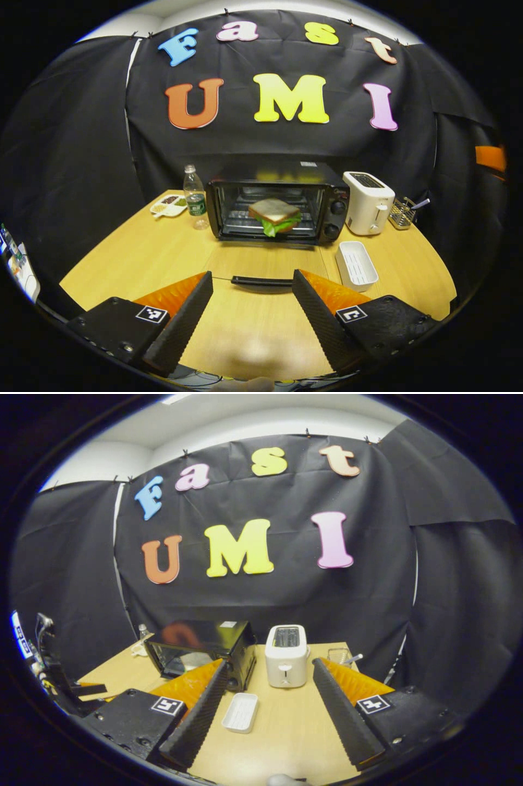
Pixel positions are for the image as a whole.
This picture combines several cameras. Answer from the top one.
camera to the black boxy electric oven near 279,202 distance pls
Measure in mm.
Around 502 millimetres.
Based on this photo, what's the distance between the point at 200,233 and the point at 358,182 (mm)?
It's about 512 millimetres.
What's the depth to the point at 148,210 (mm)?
Roughly 608 millimetres.
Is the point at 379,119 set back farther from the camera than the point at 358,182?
yep
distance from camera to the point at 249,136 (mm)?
That's 758 millimetres.
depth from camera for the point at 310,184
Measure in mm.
369 millimetres, roughly.
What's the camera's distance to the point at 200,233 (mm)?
497 millimetres from the camera.
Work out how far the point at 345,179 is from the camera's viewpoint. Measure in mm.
About 533 millimetres.
